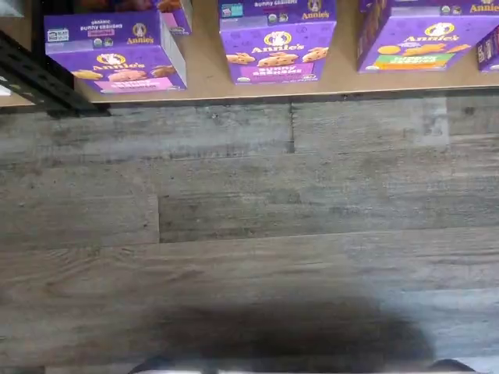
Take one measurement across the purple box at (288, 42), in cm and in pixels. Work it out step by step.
Real size ≈ 13.7 cm
Endpoints: (222, 42), (330, 42)
Apparent size = 330 - 222 = 108 px
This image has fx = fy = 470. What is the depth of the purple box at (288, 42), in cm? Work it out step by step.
Distance from the camera = focal length * real size / apparent size = 470 * 13.7 / 108 = 59.6 cm
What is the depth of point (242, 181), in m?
0.811
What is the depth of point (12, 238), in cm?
81.7
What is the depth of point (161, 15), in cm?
56.5
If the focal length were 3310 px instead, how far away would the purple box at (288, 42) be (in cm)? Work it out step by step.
Distance from the camera = focal length * real size / apparent size = 3310 * 13.7 / 108 = 419.9 cm
